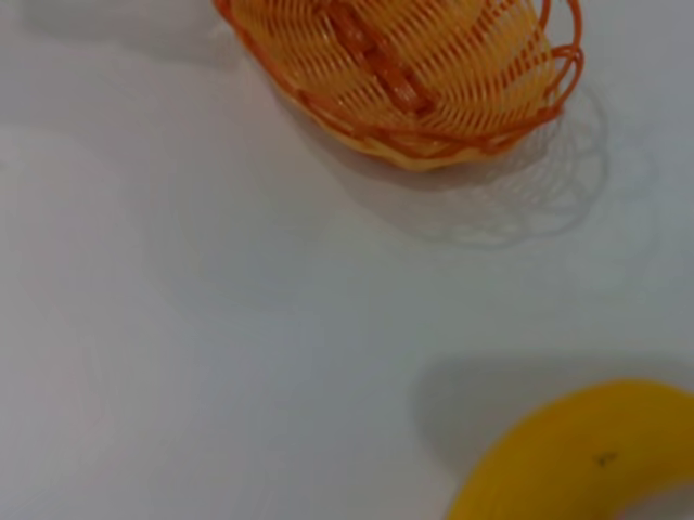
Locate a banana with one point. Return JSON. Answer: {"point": [575, 456]}
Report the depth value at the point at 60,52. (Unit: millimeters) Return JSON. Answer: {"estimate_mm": 302}
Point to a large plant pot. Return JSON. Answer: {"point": null}
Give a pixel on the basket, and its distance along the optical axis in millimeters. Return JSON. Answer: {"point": [412, 65], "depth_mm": 289}
